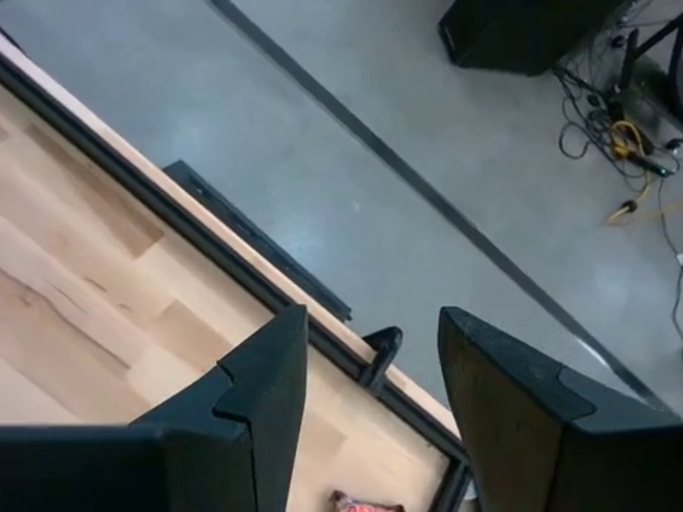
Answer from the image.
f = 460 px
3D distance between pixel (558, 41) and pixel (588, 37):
0.17 metres
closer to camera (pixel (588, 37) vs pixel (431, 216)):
Pixel (431, 216)
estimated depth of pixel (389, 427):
0.50 metres
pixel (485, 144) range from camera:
2.05 metres
